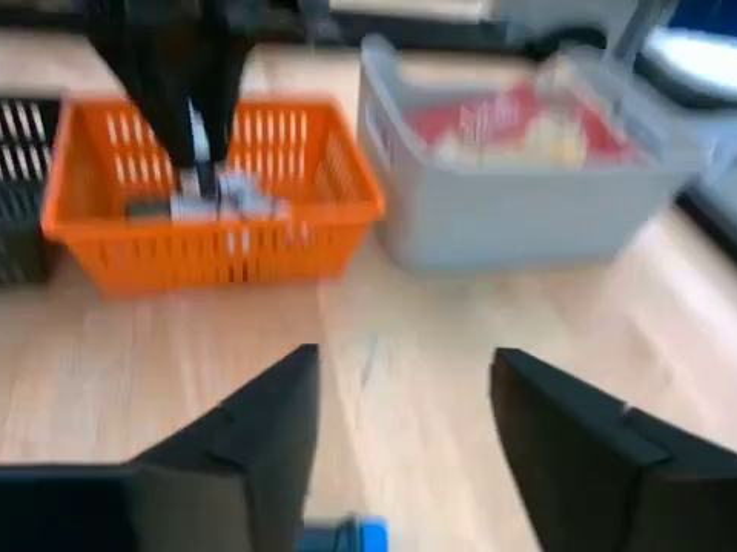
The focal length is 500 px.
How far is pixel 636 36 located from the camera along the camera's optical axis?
8.264 feet

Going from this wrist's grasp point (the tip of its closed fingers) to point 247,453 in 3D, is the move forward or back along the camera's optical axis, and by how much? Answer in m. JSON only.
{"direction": "back", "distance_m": 0.049}

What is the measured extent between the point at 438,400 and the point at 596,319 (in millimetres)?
121

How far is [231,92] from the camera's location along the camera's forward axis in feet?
0.826

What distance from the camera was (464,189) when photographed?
24.7 cm

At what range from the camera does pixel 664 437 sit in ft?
0.213

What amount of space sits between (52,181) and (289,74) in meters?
0.270

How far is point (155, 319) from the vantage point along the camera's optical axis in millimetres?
239

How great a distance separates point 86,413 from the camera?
0.201 metres

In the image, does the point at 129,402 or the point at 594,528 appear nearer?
the point at 594,528

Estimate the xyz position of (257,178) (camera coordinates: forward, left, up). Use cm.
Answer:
(32.0, 7.2, 6.3)

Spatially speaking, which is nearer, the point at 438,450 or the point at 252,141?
the point at 438,450

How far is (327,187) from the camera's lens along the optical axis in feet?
1.026

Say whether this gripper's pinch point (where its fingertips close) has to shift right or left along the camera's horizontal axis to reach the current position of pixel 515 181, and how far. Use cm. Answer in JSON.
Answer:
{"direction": "right", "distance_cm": 6.6}

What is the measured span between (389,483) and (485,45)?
47.1 cm

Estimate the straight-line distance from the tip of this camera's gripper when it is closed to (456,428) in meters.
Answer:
0.134

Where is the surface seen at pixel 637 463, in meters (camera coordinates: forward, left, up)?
(0.059, -0.032, -0.022)

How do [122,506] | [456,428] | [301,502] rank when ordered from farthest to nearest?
1. [456,428]
2. [301,502]
3. [122,506]

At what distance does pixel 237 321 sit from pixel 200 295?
0.084 ft

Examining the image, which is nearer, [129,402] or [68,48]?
[129,402]

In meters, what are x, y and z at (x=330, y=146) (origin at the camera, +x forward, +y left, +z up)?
(0.312, 0.024, 0.082)

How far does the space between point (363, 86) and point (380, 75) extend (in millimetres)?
24

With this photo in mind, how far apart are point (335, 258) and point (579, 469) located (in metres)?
0.200

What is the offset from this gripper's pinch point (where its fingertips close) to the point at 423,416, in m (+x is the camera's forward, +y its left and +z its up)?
(0.120, -0.017, -0.046)

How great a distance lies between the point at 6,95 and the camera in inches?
10.09

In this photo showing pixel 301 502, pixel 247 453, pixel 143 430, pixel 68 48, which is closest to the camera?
pixel 247 453

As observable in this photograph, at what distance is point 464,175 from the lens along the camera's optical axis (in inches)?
9.45
